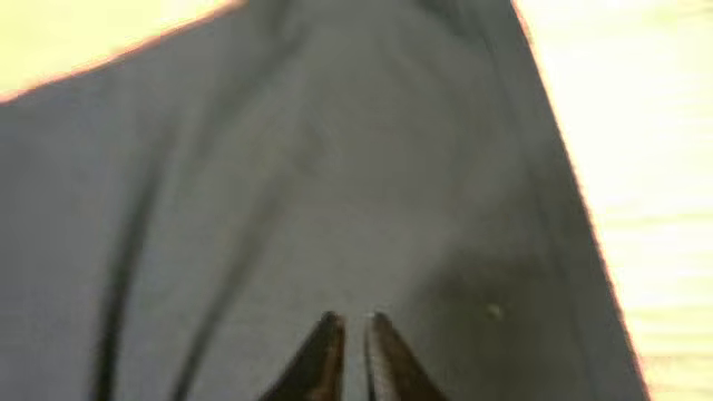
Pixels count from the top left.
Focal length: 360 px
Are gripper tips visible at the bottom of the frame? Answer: Yes, two dark tips show at the bottom edge.
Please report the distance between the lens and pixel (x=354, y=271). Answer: 196 mm
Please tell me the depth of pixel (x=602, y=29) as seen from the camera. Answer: 170 mm
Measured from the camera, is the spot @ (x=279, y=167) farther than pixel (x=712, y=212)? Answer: yep
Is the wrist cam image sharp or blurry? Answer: Blurry
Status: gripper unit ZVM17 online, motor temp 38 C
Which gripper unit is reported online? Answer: ZVM17
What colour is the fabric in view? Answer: Dark grey
